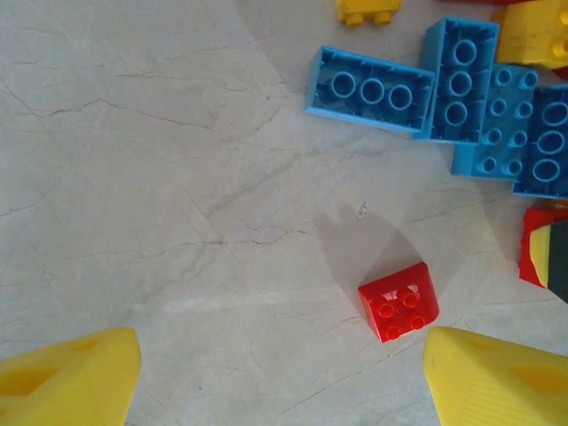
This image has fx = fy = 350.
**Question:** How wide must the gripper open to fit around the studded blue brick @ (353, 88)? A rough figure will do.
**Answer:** Around 3 cm.

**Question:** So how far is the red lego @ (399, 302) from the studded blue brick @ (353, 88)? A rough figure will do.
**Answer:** Around 13 cm.

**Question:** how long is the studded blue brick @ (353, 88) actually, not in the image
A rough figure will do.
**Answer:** Around 6 cm.

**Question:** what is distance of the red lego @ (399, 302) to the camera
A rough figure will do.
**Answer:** Around 21 cm.

